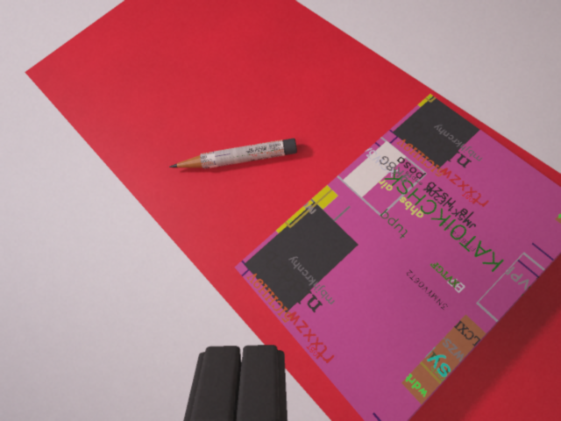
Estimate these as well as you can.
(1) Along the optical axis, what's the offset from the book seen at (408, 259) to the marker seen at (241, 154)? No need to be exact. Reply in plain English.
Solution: The marker seen at (241, 154) is 0.06 metres farther back.
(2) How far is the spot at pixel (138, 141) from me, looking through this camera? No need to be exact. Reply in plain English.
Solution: It's about 0.33 metres away.
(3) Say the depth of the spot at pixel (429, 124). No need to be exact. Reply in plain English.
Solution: About 0.27 metres from the camera.
